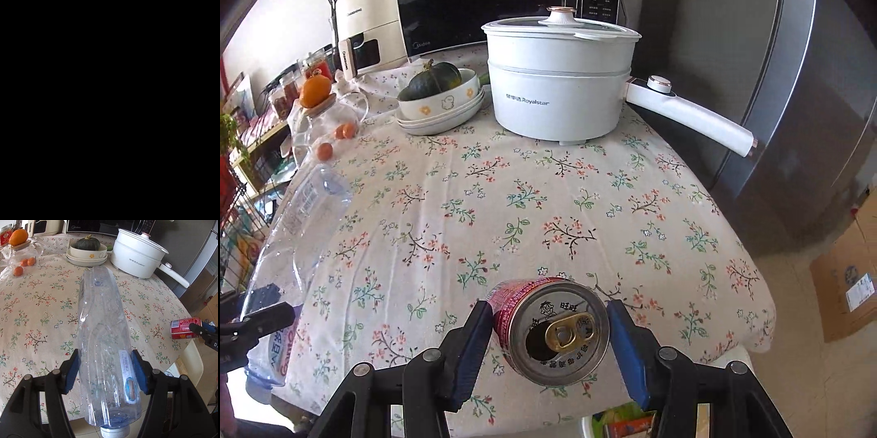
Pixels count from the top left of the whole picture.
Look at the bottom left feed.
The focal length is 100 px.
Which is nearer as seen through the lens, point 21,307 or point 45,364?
point 45,364

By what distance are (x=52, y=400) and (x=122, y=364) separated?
7.2 centimetres

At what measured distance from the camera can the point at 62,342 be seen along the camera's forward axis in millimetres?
192

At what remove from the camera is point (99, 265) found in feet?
1.21

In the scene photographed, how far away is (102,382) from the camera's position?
86mm

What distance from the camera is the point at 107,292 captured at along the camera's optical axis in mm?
147

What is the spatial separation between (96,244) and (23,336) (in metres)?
0.38

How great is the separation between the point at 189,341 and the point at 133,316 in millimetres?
254

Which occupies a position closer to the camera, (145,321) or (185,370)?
(145,321)

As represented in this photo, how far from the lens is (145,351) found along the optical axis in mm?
232

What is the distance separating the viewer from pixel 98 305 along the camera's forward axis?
0.13m

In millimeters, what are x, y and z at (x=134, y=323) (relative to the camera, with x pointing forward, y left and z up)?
(266, -66, 15)

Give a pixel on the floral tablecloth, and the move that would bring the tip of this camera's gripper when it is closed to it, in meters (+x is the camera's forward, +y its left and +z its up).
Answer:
(35,314), offset (0.068, 0.174, 0.065)

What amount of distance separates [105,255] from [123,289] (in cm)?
16.9

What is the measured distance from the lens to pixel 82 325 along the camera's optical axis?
119mm

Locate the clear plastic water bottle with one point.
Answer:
(103, 337)

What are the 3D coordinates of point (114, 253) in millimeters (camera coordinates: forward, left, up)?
(347, -26, 316)

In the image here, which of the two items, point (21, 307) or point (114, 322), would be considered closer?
point (114, 322)

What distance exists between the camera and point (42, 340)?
18.0 cm
